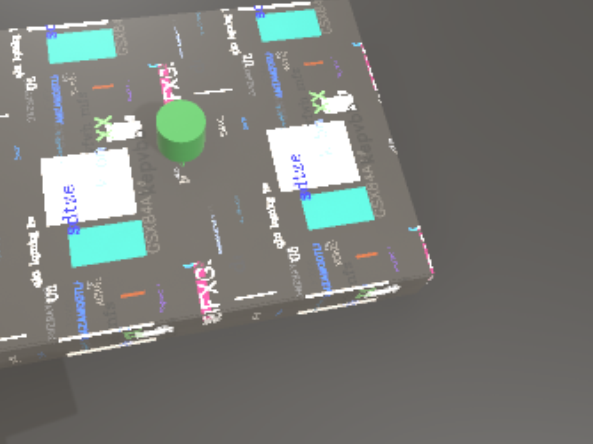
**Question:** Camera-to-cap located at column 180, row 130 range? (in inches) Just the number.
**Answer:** 12.2

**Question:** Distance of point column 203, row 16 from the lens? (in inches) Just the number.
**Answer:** 14.1

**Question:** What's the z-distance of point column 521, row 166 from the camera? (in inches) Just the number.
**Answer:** 15.0

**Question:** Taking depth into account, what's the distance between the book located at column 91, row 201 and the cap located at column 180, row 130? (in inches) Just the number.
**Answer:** 1.9

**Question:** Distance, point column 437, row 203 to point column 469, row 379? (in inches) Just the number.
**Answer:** 3.5

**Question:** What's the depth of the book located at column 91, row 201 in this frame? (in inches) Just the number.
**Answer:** 12.2

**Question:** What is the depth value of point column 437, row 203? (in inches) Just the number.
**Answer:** 14.4

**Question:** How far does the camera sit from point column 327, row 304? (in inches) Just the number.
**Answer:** 12.9

